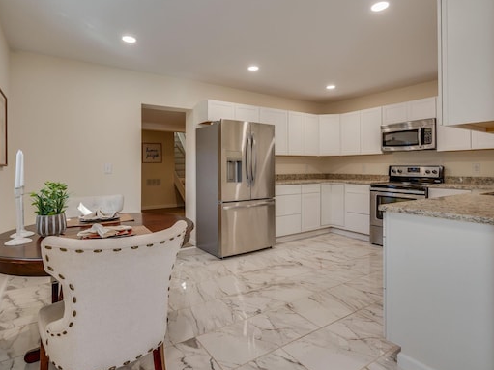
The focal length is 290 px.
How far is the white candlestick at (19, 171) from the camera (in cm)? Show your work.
Edges: (19, 149), (19, 188)
True size: about 22.2 cm
Size in pixels = 188 - 149 = 39 px
Depth = focal length * true size / size in pixels = 290 * 22.2 / 39 = 165.1 cm
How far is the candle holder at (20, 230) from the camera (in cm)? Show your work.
Edges: (22, 186), (11, 245)
True size: about 34.4 cm
Size in pixels = sqrt((22 - 11)^2 + (245 - 186)^2) = 60 px
Depth = focal length * true size / size in pixels = 290 * 34.4 / 60 = 166.3 cm
